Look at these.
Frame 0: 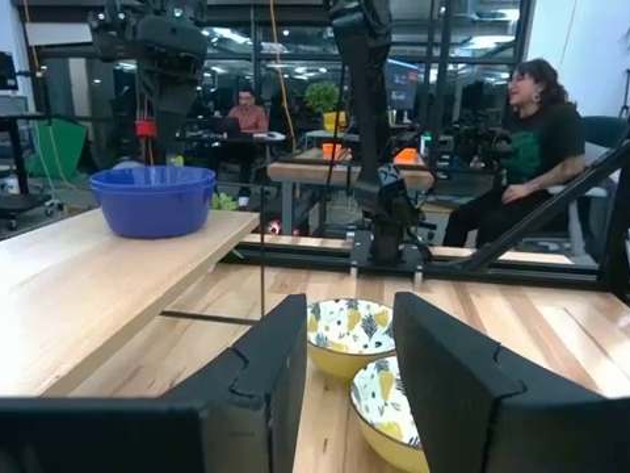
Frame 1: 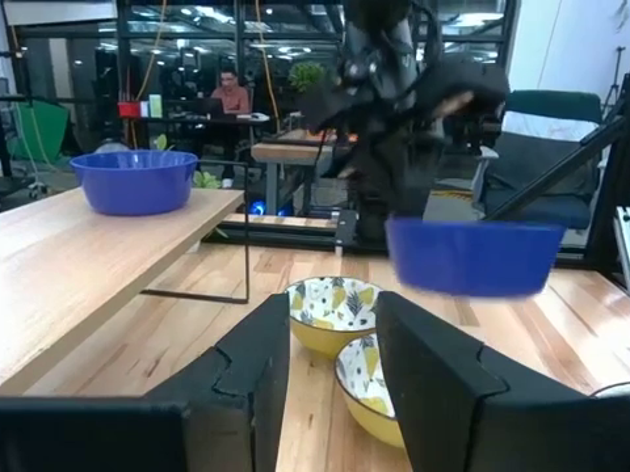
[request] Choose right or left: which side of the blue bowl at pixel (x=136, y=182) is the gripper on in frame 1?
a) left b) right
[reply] b)
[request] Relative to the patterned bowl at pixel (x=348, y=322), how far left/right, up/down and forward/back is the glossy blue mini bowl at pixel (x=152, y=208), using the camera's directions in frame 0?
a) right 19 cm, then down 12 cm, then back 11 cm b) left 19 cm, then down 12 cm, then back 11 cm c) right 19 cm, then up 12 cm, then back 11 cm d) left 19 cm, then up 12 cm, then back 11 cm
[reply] d)
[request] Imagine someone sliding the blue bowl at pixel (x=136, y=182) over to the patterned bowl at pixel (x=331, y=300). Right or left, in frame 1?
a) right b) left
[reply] a)
